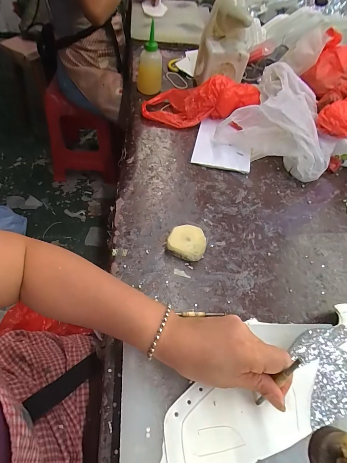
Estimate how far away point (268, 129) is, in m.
0.514
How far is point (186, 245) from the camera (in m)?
0.424
